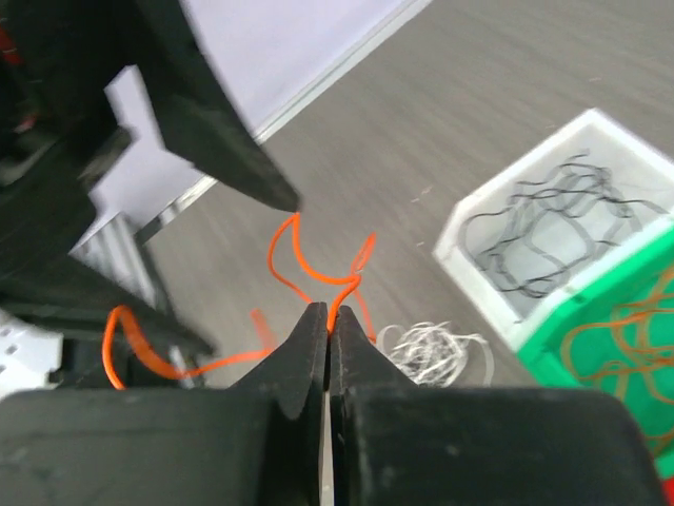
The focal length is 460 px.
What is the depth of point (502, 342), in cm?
41.3
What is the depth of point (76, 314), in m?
0.171
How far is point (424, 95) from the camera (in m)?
0.572
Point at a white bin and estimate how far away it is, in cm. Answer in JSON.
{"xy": [594, 194], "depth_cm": 41.7}
